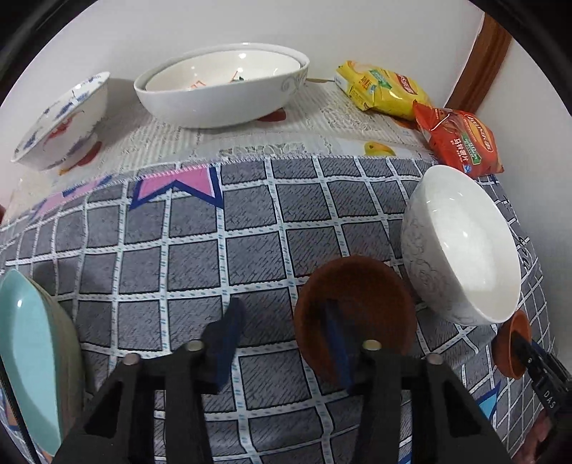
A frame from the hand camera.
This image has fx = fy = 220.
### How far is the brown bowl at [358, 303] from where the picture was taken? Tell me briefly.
Around 12 cm.

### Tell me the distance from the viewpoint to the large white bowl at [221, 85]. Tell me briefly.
Roughly 13 cm.

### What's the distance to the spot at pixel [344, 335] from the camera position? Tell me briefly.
Somewhere near 8 cm.

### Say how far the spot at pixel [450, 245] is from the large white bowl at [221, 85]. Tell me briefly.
Looks like 22 cm.

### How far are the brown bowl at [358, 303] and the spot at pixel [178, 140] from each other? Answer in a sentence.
It comes to 22 cm.

